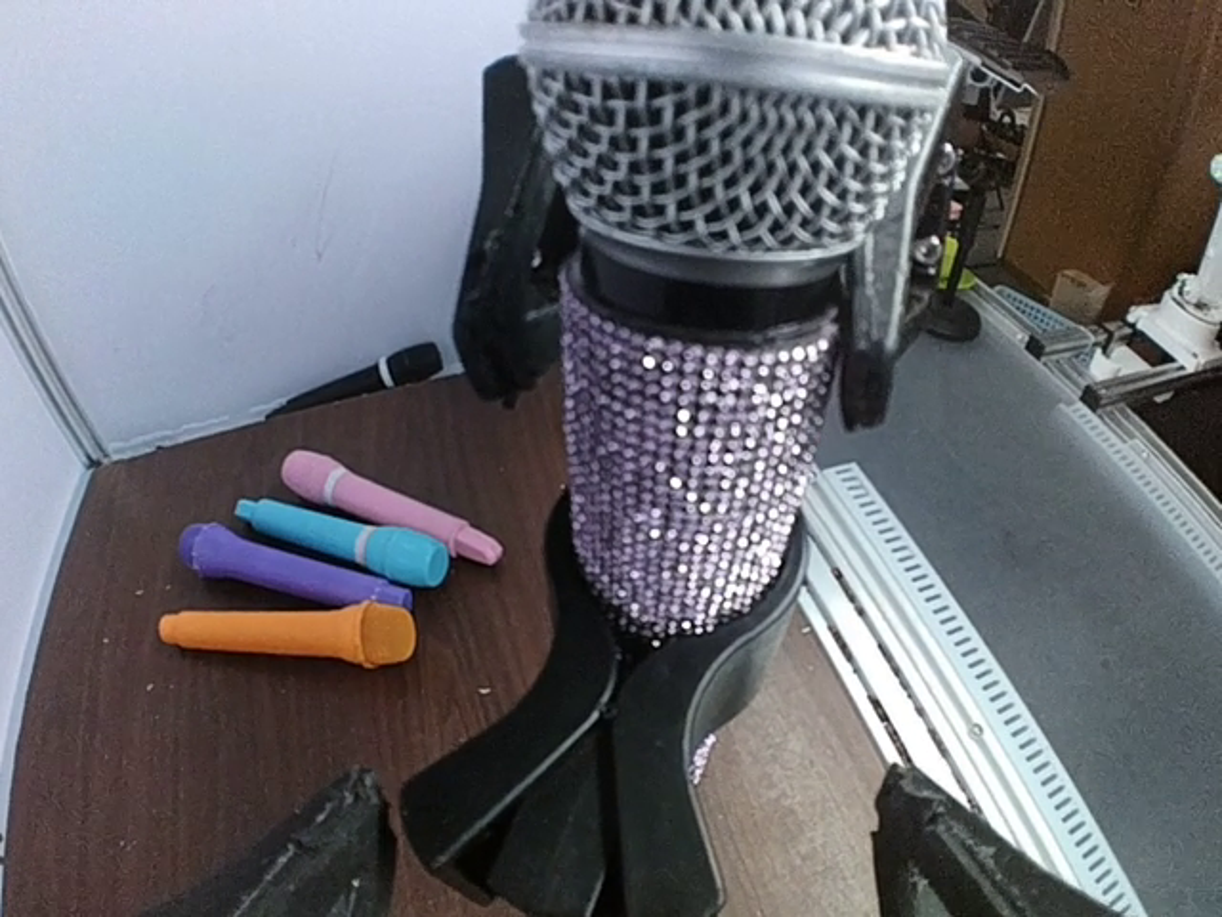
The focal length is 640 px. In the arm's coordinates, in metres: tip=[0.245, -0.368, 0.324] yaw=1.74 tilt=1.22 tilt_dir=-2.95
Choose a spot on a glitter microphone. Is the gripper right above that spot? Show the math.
Glitter microphone: pixel (739, 148)
Going straight down, the gripper lands at: (636, 820)
Error right in the image ≈ 0.016 m
Error up in the image ≈ 0.051 m
Image right, in the arm's axes = (cos(yaw), sin(yaw)) = (cos(1.74), sin(1.74)) = (-0.168, 0.986)
Image up, in the arm's axes = (-sin(yaw), cos(yaw)) = (-0.986, -0.168)
Move = error right · image right + error up · image up = 0.016 · (-0.168, 0.986) + 0.051 · (-0.986, -0.168) = (-0.053, 0.007) m
Goal = tip + move = (0.245, -0.368) + (-0.053, 0.007) = (0.192, -0.361) m
Length of the move = √((-0.053)² + 0.007²) = 0.053 m
Lined up (within 0.02 m)? 0.053 ≥ 0.02, so no
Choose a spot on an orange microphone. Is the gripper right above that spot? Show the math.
Orange microphone: pixel (371, 635)
Going straight down, the gripper lands at: (636, 820)
Error right in the image ≈ -0.199 m
Error up in the image ≈ 0.194 m
Image right, in the arm's axes = (cos(yaw), sin(yaw)) = (cos(1.74), sin(1.74)) = (-0.168, 0.986)
Image up, in the arm's axes = (-sin(yaw), cos(yaw)) = (-0.986, -0.168)
Move = error right · image right + error up · image up = -0.199 · (-0.168, 0.986) + 0.194 · (-0.986, -0.168) = (-0.158, -0.229) m
Goal = tip + move = (0.245, -0.368) + (-0.158, -0.229) = (0.087, -0.597) m
Length of the move = √((-0.158)² + (-0.229)²) = 0.278 m
Lined up (within 0.02 m)? 0.278 ≥ 0.02, so no
